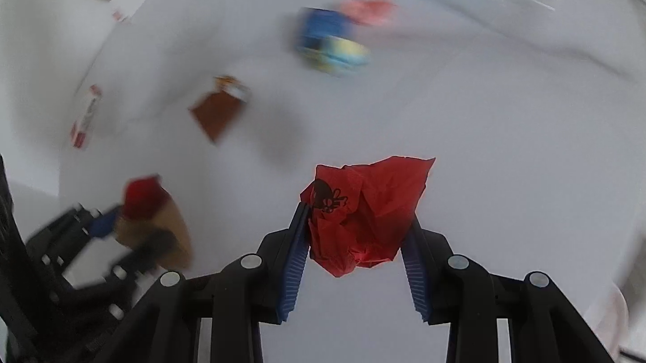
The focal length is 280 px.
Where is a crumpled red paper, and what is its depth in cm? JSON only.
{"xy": [368, 210], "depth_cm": 10.5}
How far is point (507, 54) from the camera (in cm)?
19.3
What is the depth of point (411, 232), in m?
0.10
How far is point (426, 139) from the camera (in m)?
0.19
